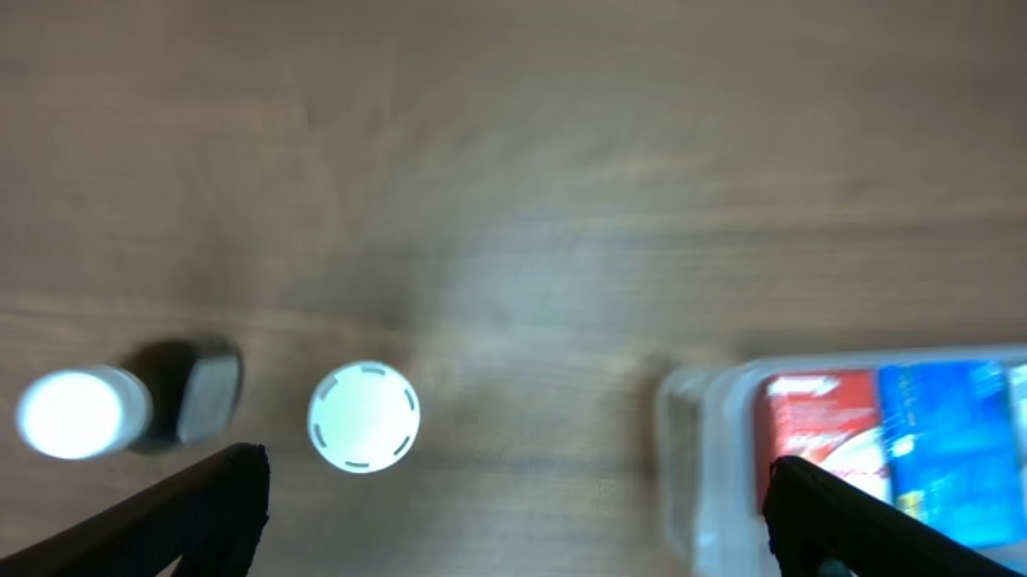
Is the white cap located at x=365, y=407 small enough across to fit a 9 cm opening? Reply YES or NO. YES
